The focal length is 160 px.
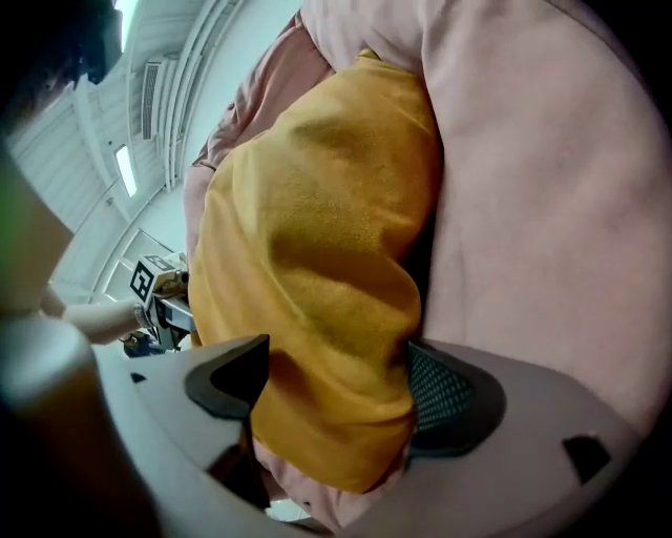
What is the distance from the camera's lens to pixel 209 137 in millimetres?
266

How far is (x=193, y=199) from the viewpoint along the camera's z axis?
12.02 inches

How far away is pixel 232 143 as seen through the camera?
0.813 ft

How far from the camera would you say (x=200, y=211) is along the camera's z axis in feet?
0.979
